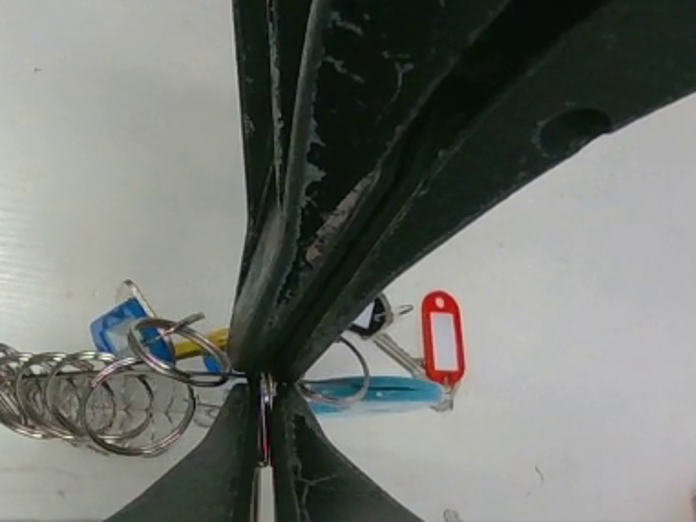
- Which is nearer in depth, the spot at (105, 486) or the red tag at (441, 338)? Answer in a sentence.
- Looking at the spot at (105, 486) and the red tag at (441, 338), the camera sits closer to the spot at (105, 486).
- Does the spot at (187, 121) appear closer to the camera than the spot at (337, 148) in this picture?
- no
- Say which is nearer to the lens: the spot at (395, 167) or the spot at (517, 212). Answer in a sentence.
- Between the spot at (395, 167) and the spot at (517, 212), the one that comes first in depth is the spot at (395, 167).
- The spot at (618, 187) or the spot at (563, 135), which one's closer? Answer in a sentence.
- Between the spot at (618, 187) and the spot at (563, 135), the nearer to the camera turns out to be the spot at (563, 135).
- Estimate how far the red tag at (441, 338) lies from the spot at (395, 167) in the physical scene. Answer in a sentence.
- Measured in 3D, the distance from the spot at (395, 167) to the red tag at (441, 338) is 0.275 m.
